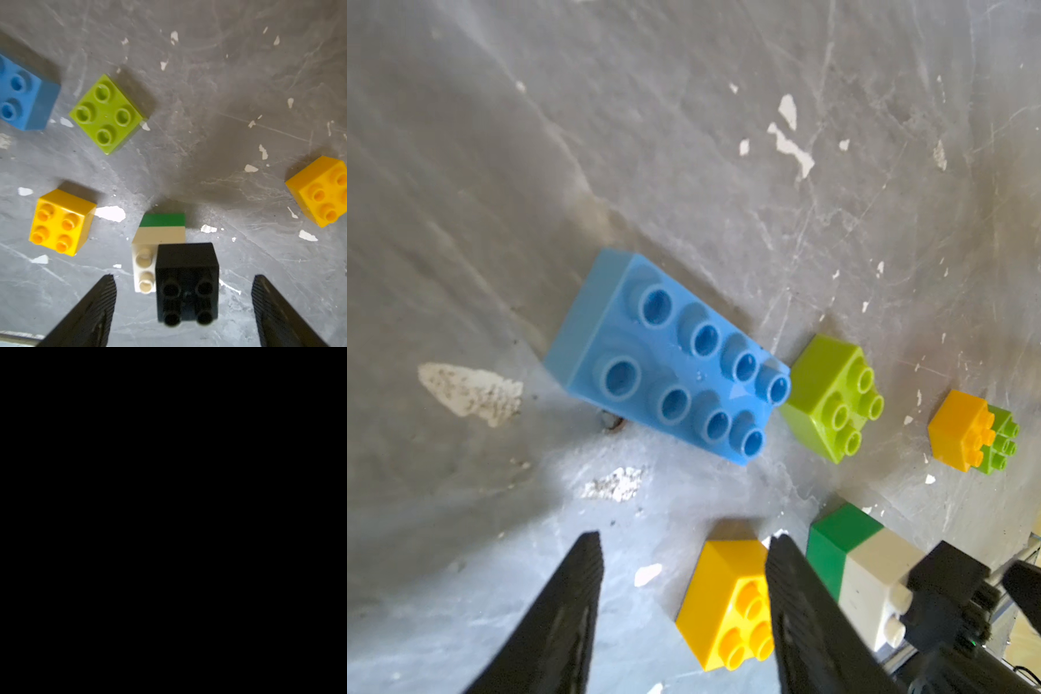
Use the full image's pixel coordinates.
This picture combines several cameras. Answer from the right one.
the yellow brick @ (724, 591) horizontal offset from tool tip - 16 millimetres to the right
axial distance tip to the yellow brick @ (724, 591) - 19 millimetres
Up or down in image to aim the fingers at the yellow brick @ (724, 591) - down
